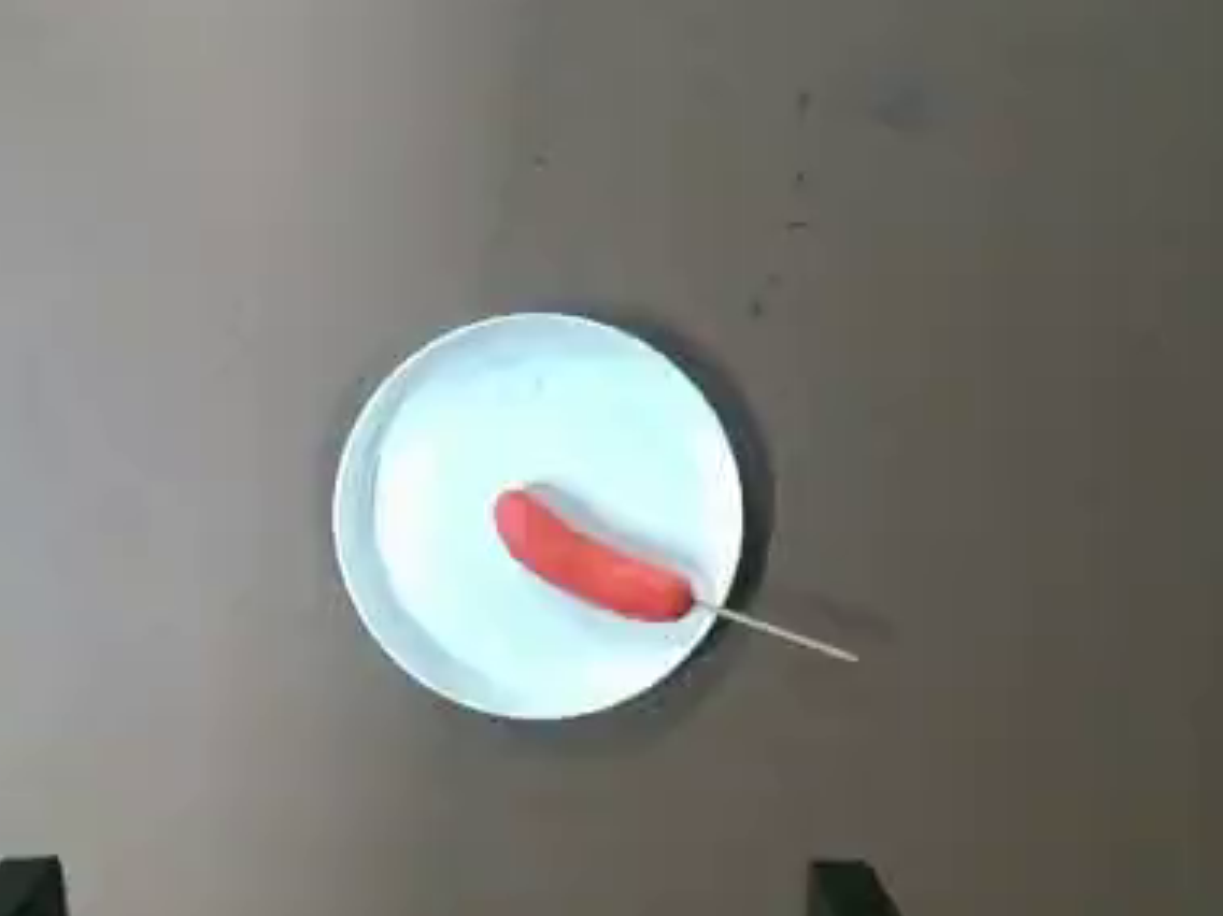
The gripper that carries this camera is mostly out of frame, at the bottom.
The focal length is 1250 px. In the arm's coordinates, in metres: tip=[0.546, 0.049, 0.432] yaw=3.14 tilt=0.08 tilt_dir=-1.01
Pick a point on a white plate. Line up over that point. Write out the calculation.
White plate: pixel (569, 404)
Going straight down, the gripper lands at: (539, 514)
Error right in the picture ≈ 0.014 m
Error up in the picture ≈ 0.048 m
Picture right, in the arm's axes = (cos(yaw), sin(yaw)) = (cos(3.14), sin(3.14)) = (-1.000, 0.002)
Picture up, in the arm's axes = (-sin(yaw), cos(yaw)) = (-0.002, -1.000)
Move = error right * picture right + error up * picture up = 0.014 * (-1.000, 0.002) + 0.048 * (-0.002, -1.000) = (-0.014, -0.048) m
Target = tip + move = (0.546, 0.049) + (-0.014, -0.048) = (0.532, 0.001) m
Distance to move = sqrt((-0.014)^2 + (-0.048)^2) = 0.050 m
Lined up before moving (within 0.02 m)? 0.050 >= 0.02, so no
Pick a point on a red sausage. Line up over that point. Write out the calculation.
Red sausage: pixel (563, 556)
Going straight down, the gripper lands at: (539, 514)
Error right in the picture ≈ 0.011 m
Error up in the picture ≈ -0.018 m
Picture right, in the arm's axes = (cos(yaw), sin(yaw)) = (cos(3.14), sin(3.14)) = (-1.000, 0.002)
Picture up, in the arm's axes = (-sin(yaw), cos(yaw)) = (-0.002, -1.000)
Move = error right * picture right + error up * picture up = 0.011 * (-1.000, 0.002) + (-0.018) * (-0.002, -1.000) = (-0.011, 0.018) m
Target = tip + move = (0.546, 0.049) + (-0.011, 0.018) = (0.535, 0.067) m
Distance to move = sqrt((-0.011)^2 + 0.018^2) = 0.021 m
Lined up before moving (within 0.02 m)? 0.021 >= 0.02, so no
